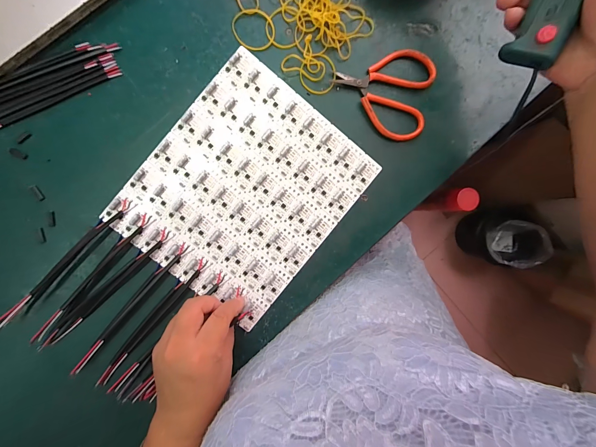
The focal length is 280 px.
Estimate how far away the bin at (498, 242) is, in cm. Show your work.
Opposite edges: (459, 221), (551, 258)
Real size across the view ~ 33.5 cm
Size in the image = sqrt((551 - 459)**2 + (258 - 221)**2) = 99 px
Distance = focal length * real size / size in the image = 280 * 33.5 / 99 = 94.7 cm
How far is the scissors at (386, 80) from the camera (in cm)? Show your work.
Opposite edges: (332, 81), (434, 81)
Real size across the view ~ 11.3 cm
Size in the image = 434 - 332 = 102 px
Distance = focal length * real size / size in the image = 280 * 11.3 / 102 = 31.0 cm
